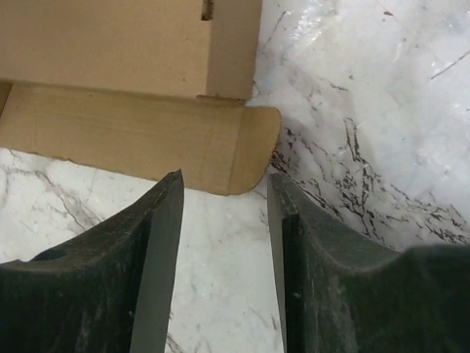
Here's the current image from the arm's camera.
The arm's lateral step to align the jaws with the plain brown cardboard box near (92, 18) is six centimetres to the left.
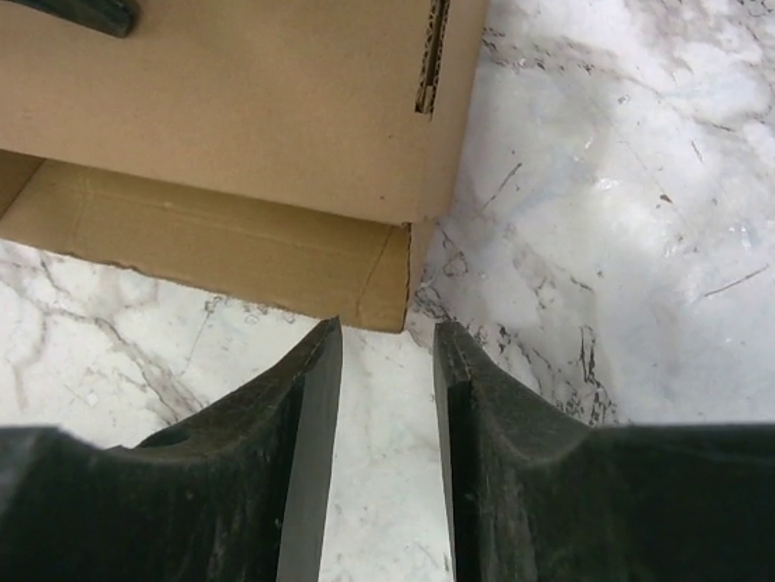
The arm's lateral step to align the jaws with the plain brown cardboard box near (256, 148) is four centimetres to the left.
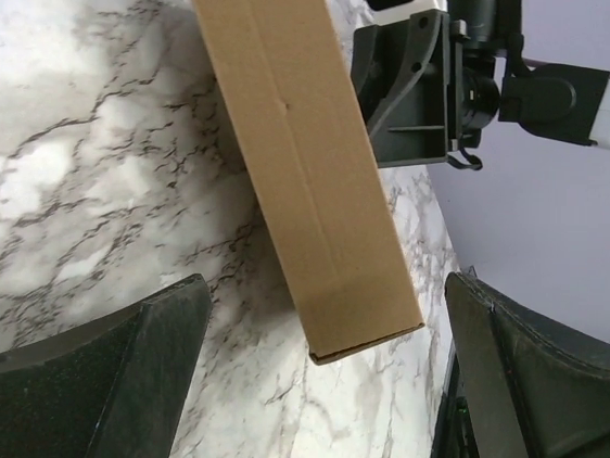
The arm's lateral step to align the jaws with the plain brown cardboard box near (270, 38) is two centimetres to the left.
